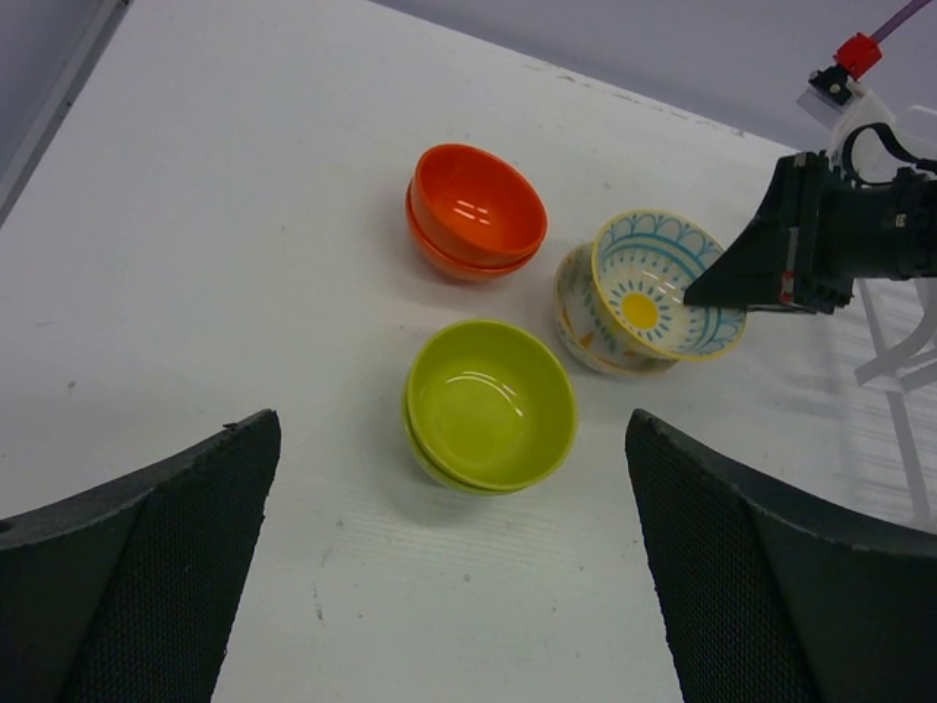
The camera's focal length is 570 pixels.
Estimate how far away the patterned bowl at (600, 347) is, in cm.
44.3
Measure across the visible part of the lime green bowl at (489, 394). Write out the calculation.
Real size ≈ 11.3 cm
Opposite edges: (417, 356), (566, 456)
Apparent size = sqrt((566 - 417)^2 + (456 - 356)^2) = 179 px
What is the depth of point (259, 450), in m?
0.14
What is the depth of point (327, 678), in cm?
33.4
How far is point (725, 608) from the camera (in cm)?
9.3
